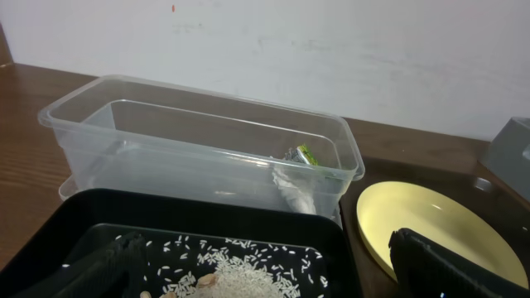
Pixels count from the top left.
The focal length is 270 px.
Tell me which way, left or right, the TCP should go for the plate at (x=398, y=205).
right
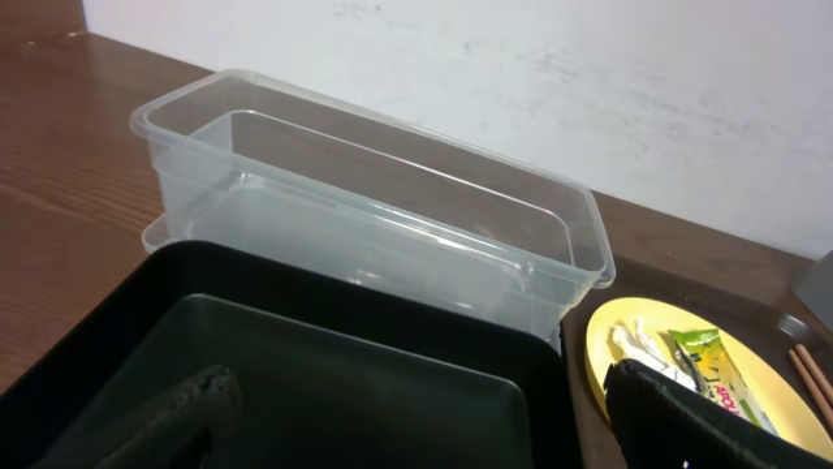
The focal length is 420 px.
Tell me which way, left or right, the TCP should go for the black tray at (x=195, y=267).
left
